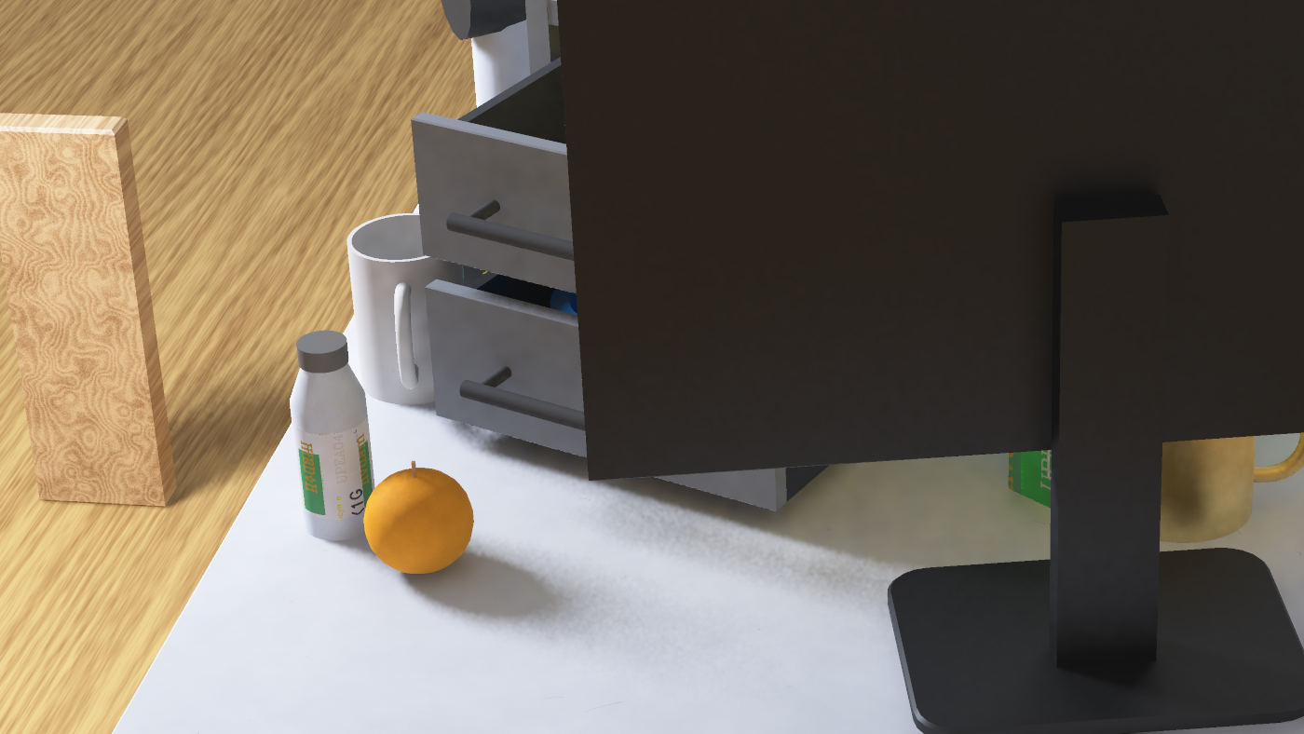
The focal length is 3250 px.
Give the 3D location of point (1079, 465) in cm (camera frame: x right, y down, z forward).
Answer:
(22.7, 5.2, 172.0)

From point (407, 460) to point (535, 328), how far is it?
0.135 meters

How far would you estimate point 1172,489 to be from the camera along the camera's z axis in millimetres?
1892

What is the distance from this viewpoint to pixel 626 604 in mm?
1877

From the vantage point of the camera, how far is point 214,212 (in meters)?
4.193

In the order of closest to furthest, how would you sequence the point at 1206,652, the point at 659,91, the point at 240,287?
the point at 659,91
the point at 1206,652
the point at 240,287

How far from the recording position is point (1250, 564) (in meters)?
1.864

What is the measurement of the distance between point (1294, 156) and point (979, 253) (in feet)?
0.553

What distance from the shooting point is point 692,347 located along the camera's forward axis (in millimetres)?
1705

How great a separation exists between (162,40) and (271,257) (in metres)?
0.784

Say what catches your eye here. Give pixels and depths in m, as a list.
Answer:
- bottle (331,439): 1.924 m

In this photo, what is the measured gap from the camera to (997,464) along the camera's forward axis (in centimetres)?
200.0

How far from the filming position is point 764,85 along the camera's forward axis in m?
1.638

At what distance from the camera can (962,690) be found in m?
1.764

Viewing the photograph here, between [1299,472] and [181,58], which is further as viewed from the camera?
[181,58]

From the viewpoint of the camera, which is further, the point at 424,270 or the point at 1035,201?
the point at 424,270

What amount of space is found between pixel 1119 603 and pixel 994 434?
0.386ft

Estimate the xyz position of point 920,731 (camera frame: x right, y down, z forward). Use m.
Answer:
(0.145, 0.196, 1.749)
